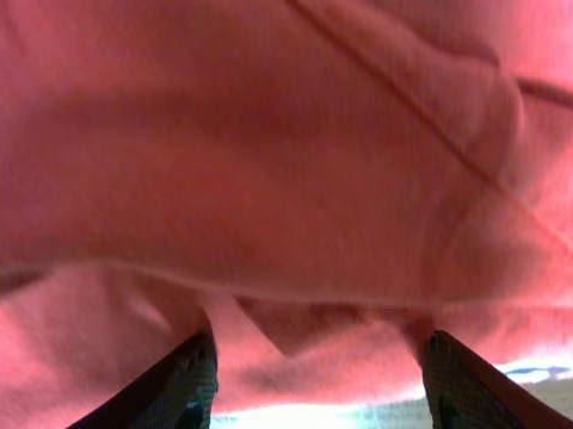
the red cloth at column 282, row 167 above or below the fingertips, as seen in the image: above
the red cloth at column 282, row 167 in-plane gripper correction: 7 mm to the left; 45 mm up
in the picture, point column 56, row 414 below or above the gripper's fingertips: below
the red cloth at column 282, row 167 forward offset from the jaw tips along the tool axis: 9 mm
